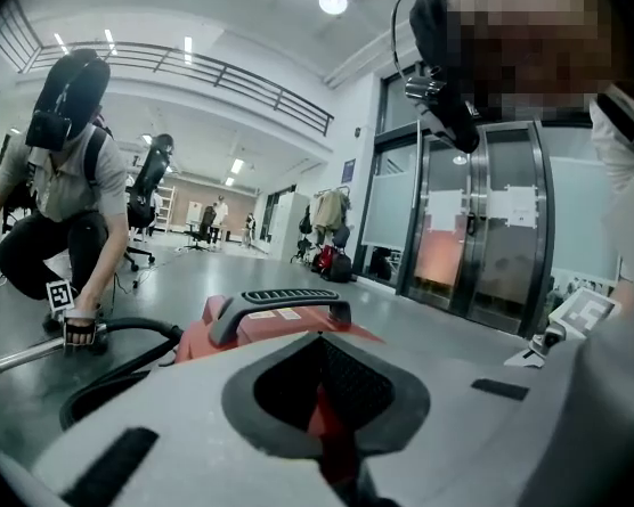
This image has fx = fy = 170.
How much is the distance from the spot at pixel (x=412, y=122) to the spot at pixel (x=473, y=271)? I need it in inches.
107.3 inches
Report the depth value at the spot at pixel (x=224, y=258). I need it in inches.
104.3 inches
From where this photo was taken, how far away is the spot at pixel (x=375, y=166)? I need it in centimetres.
298.6 centimetres
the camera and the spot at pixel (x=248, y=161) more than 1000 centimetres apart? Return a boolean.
False
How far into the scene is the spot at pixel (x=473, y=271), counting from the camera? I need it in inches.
62.8 inches
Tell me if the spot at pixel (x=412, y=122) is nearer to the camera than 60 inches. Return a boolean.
False
